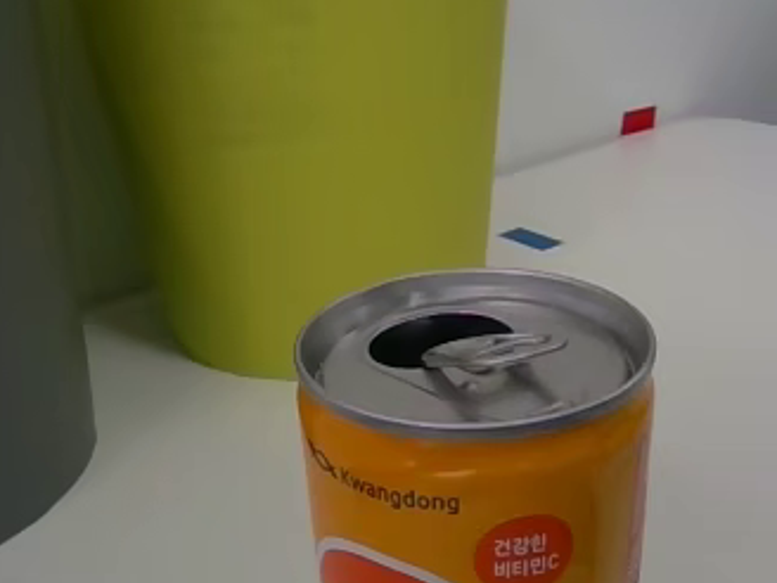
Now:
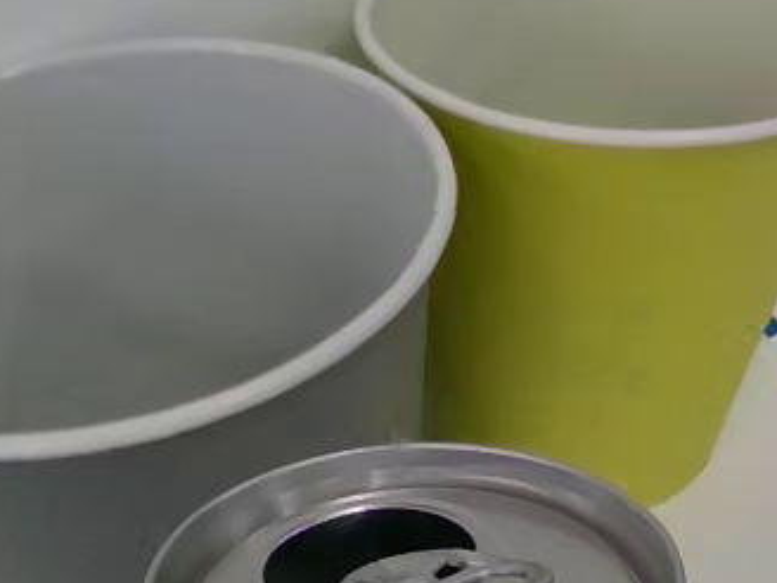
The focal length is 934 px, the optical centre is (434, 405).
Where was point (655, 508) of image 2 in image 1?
hidden
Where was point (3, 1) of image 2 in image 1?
out of view
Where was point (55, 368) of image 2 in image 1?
out of view
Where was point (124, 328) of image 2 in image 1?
out of view
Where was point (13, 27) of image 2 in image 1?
out of view
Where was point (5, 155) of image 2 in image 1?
out of view
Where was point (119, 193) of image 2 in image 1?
out of view
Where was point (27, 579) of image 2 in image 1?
out of view
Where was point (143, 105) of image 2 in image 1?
out of view
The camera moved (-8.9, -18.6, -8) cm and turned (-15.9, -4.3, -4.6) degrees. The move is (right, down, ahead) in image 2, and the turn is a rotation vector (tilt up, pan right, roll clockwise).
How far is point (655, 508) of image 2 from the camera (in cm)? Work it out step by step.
In image 1: hidden, so can't triangulate
Estimated depth ≈ 48.1 cm
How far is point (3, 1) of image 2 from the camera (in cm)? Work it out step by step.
In image 1: out of view, so can't triangulate
Estimated depth ≈ 32.7 cm
